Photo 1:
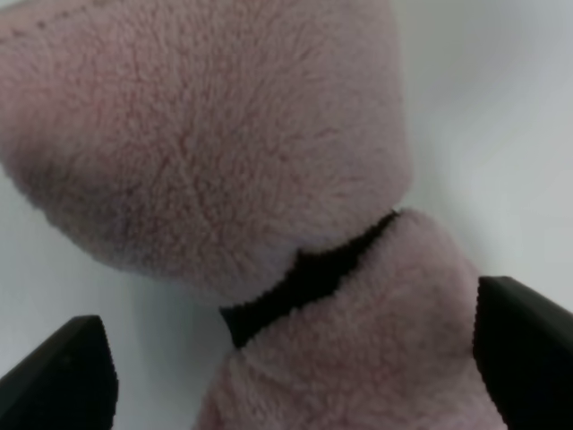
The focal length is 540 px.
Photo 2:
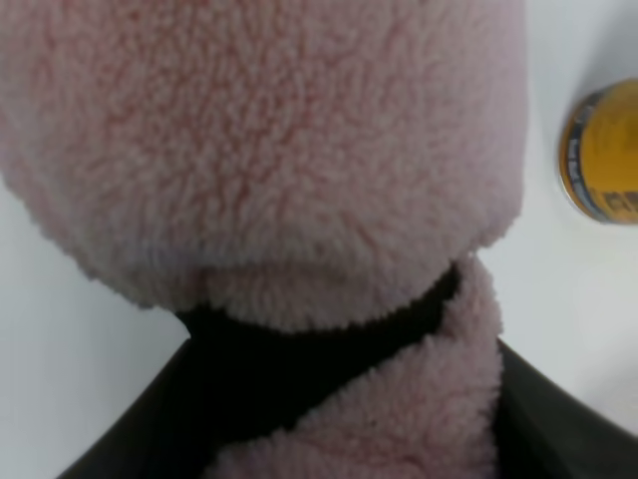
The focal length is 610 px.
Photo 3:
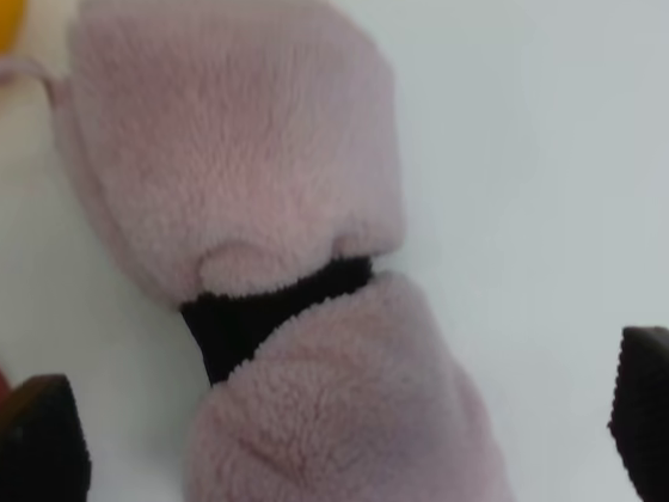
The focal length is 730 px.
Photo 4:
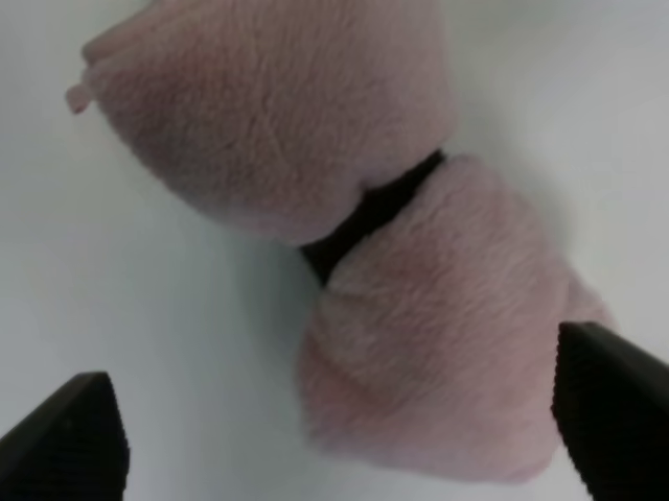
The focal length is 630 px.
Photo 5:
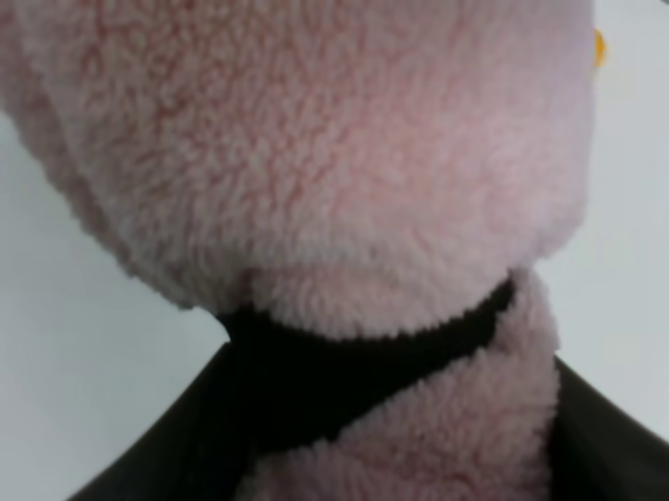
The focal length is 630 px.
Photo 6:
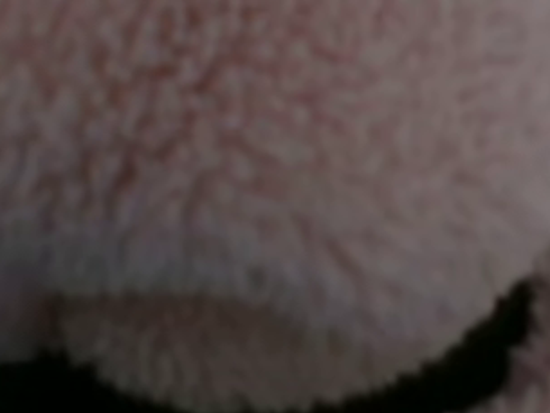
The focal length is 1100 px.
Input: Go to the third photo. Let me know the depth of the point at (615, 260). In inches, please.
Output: 9.4
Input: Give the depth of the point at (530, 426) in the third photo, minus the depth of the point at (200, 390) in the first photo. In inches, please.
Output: 1.8
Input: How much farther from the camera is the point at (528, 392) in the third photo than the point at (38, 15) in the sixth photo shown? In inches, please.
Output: 6.1
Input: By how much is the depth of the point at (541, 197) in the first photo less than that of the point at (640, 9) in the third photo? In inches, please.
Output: 1.5
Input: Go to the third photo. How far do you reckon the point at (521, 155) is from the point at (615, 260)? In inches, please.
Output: 1.8
